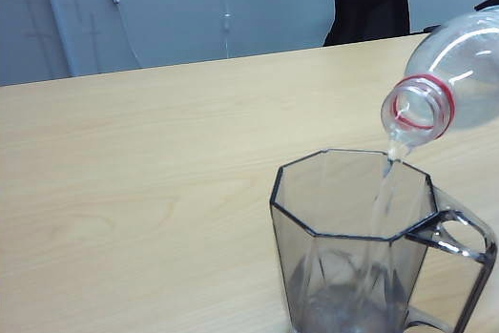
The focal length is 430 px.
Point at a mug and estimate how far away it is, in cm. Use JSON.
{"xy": [358, 218], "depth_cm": 25.4}
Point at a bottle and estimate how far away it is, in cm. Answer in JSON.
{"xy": [462, 79], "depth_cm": 20.9}
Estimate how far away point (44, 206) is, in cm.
36.9
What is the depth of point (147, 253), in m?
0.321
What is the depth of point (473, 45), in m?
0.208
